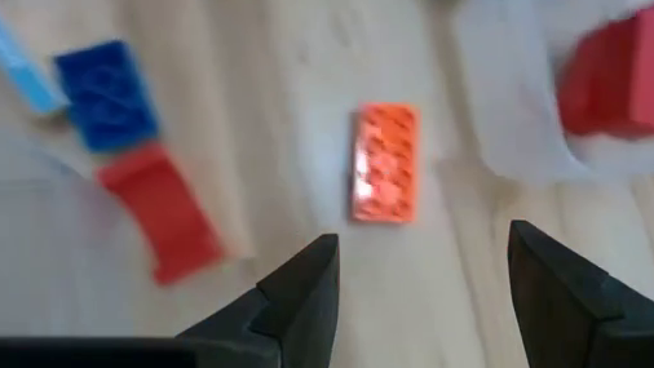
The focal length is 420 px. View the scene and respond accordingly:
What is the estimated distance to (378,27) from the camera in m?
0.250

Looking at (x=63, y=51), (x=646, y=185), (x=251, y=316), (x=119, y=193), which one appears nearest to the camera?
(x=251, y=316)

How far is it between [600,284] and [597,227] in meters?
0.216

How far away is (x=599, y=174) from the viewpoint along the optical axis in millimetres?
254

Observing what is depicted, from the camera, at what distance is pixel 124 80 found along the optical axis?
210 millimetres

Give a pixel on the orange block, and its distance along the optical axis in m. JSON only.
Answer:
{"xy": [387, 180], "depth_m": 0.221}

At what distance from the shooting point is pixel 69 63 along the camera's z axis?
207mm

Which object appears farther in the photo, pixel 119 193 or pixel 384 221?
pixel 384 221

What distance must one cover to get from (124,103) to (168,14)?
6.3cm

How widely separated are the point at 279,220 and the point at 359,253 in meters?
0.048

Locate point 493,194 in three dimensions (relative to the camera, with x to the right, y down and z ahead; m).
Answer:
(0.100, 0.006, 0.245)

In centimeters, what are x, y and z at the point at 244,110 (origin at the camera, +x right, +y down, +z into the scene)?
(-4.4, -4.0, 23.6)

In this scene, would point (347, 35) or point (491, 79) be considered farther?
point (347, 35)

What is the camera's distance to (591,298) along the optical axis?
2.71 inches

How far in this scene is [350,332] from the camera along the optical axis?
227mm

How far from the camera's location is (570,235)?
24.8 centimetres

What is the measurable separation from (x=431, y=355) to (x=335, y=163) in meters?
0.120

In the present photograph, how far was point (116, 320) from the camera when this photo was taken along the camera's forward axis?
216mm
